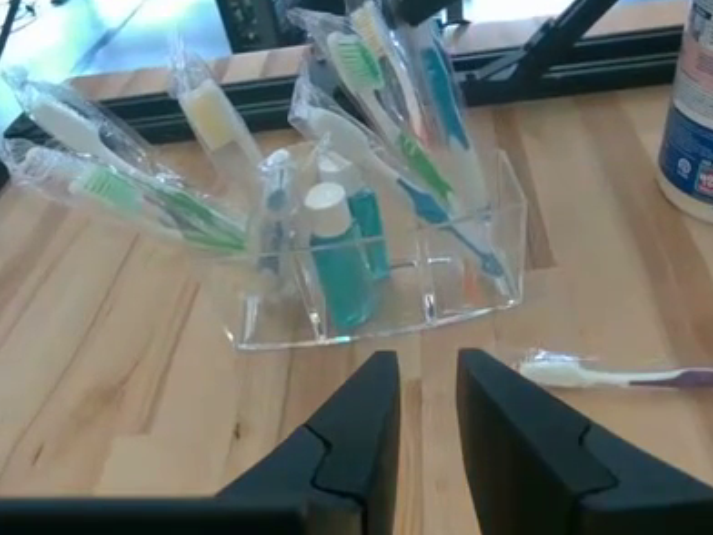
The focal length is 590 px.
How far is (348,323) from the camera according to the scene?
0.360 metres

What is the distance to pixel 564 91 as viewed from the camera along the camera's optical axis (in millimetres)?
517

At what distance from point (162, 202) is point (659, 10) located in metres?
0.544

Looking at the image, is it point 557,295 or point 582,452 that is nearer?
point 582,452

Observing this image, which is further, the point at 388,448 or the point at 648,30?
the point at 648,30

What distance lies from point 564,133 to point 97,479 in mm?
415

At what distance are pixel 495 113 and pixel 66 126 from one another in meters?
0.369

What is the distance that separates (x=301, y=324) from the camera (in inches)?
14.82

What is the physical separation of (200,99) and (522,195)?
26.9 cm

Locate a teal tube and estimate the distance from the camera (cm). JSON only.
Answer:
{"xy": [344, 261], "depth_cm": 32.8}

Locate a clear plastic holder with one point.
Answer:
(375,284)

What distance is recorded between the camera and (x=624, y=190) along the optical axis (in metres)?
0.416

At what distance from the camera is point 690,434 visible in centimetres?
28.0

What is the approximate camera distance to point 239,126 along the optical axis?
242 mm

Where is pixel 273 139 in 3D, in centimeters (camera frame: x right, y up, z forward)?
(-7.7, 12.0, 55.4)

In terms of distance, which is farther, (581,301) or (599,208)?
(599,208)

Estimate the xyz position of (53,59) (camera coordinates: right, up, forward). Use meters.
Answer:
(-1.595, 1.099, 3.135)

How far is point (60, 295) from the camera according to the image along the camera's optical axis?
44.2 cm

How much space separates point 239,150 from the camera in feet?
0.806
